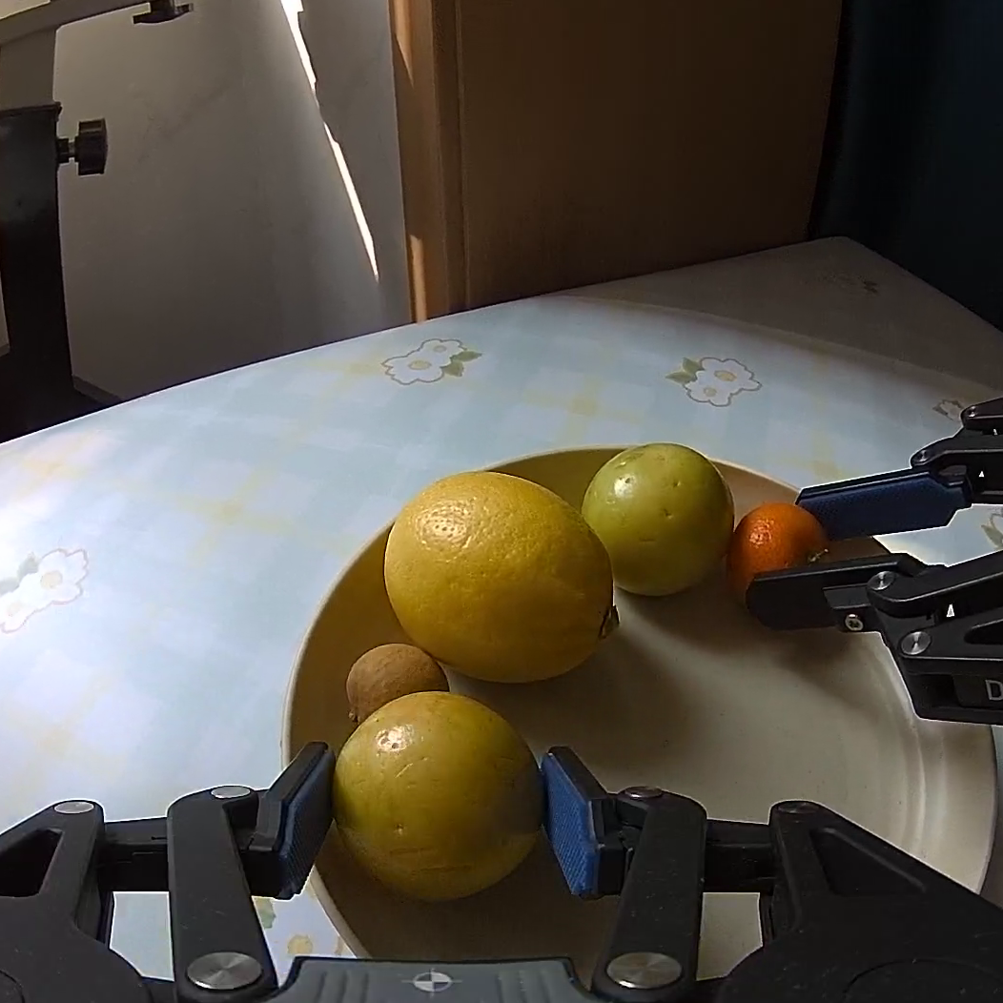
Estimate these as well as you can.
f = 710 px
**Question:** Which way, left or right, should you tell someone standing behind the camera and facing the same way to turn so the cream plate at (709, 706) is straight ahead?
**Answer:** Right.

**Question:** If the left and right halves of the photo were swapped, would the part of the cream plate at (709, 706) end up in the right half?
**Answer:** No.

